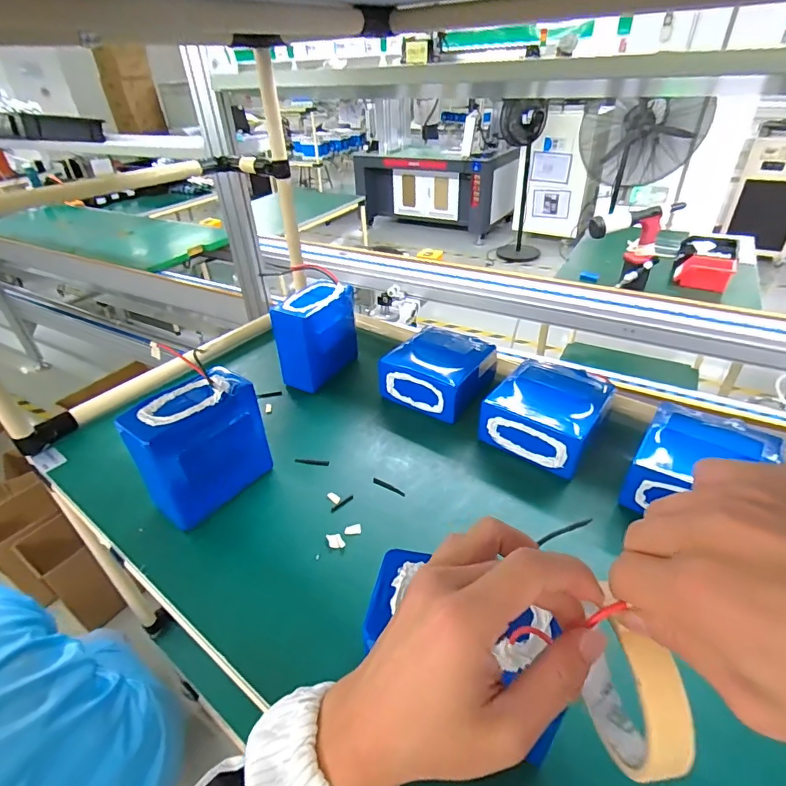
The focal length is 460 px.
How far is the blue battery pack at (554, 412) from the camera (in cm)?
67.3
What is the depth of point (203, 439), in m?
0.548
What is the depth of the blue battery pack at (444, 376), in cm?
77.3
